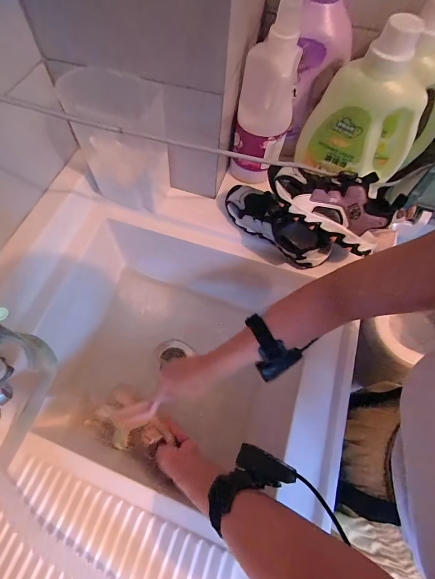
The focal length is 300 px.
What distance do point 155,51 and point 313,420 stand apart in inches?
23.68

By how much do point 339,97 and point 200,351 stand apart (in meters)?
0.549

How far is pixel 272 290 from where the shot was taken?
2.180 ft

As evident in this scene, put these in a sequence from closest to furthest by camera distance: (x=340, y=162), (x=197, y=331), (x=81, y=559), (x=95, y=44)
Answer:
1. (x=81, y=559)
2. (x=95, y=44)
3. (x=340, y=162)
4. (x=197, y=331)

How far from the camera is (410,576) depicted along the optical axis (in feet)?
1.126

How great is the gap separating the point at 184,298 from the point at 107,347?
0.704 ft

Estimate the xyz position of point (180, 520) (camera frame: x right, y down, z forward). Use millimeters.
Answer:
(-54, 324, 402)

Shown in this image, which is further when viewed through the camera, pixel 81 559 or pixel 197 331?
pixel 197 331

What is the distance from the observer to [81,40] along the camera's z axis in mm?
443

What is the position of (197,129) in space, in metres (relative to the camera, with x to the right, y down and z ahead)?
(-0.041, -0.283, 0.535)

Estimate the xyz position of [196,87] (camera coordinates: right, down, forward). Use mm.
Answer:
(-36, -310, 464)

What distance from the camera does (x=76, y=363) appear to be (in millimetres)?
607

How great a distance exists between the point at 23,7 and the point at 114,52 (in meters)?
0.137

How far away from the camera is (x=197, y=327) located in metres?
0.719

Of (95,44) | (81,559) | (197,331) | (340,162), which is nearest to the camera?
(81,559)

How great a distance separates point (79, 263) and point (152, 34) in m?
0.417

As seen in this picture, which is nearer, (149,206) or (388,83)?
(388,83)

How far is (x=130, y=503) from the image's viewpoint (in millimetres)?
408

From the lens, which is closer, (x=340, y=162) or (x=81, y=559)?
(x=81, y=559)

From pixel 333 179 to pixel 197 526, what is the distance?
55.1cm

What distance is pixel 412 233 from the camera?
0.695 m

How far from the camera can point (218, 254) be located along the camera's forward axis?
0.614 m

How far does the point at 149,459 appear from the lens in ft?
1.610
